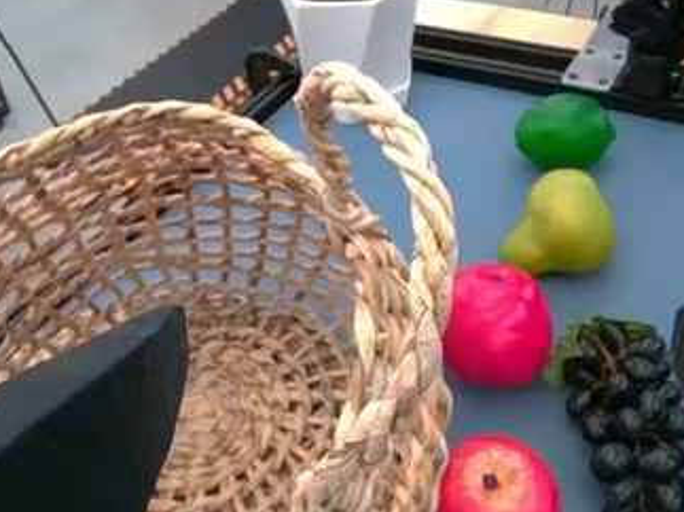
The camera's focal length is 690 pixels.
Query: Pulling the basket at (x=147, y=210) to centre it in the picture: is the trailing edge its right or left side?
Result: Left
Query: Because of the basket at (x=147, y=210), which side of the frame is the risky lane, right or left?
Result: Left
